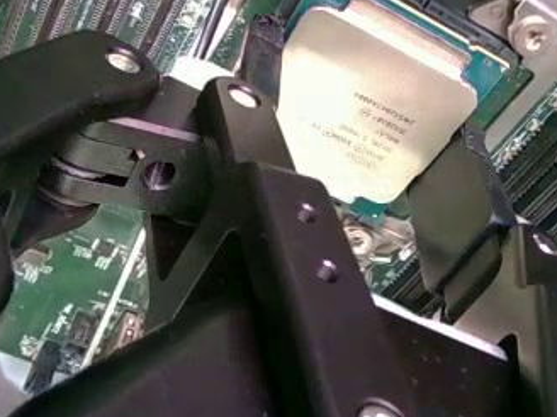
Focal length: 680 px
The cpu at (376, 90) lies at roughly 14.5 cm from the camera.
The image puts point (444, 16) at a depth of 14.1 cm.
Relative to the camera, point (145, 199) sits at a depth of 11.0 cm.
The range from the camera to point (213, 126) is 10.7 cm.
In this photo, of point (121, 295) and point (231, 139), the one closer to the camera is point (231, 139).
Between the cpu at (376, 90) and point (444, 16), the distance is 2.2 cm.
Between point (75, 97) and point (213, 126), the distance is 2.2 cm.
